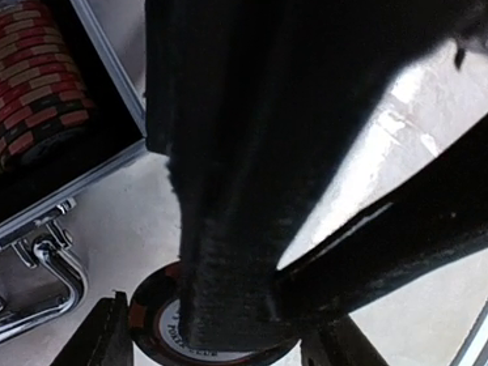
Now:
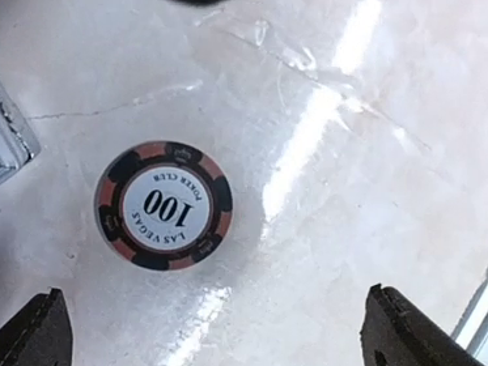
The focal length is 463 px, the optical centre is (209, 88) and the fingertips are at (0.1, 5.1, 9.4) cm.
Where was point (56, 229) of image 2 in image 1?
[168, 205]
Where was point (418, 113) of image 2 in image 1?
[443, 125]
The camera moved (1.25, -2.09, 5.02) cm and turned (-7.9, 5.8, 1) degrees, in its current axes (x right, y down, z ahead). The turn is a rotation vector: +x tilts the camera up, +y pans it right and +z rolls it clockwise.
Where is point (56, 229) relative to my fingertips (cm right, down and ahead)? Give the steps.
In image 1: (168, 205)
Lens distortion: significant, but it mostly cancels in the depth
Without the rotation = (168, 205) rotated by (7.9, -5.8, -1) degrees = (123, 141)
Shift in y = 141 - 229 = -88 px
Pixels from centre = 141 - 88 = 53 px
Depth = (focal length × move down - pixels from centre × move ahead) / shift = (463 × (-2.09) - 53 × 5.02) / (-88) = (-967.67 - 266.06) / (-88) = -1233.73 / (-88) = 14.0 cm
Right of the camera ≈ -4.9 cm
Down from the camera ≈ 4.6 cm
Offset = (right, down, depth) - fingertips = (-4.9, 4.6, 14.0) - (0.1, 5.1, 9.4) = (-5.0, -0.5, 4.6) cm
If I closed now, would that point be between the fingertips? no
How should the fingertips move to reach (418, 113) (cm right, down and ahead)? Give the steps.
In image 1: (443, 125)
Lens distortion: significant, but it mostly cancels in the depth
Without the rotation = (443, 125) rotated by (7.9, -5.8, -1) degrees = (387, 57)
Shift in y = 57 - 113 = -56 px
Pixels from centre = 57 - 88 = -31 px
Depth = (focal length × move down - pixels from centre × move ahead) / shift = (463 × (-2.09) - (-31) × 5.02) / (-56) = (-967.67 - (-155.62)) / (-56) = -812.05 / (-56) = 14.5 cm
Right of the camera ≈ 7.0 cm
Down from the camera ≈ 0.8 cm
Offset = (right, down, depth) - fingertips = (7.0, 0.8, 14.5) - (0.1, 5.1, 9.4) = (6.9, -4.3, 5.1) cm
If I closed now, would that point be between the fingertips? no
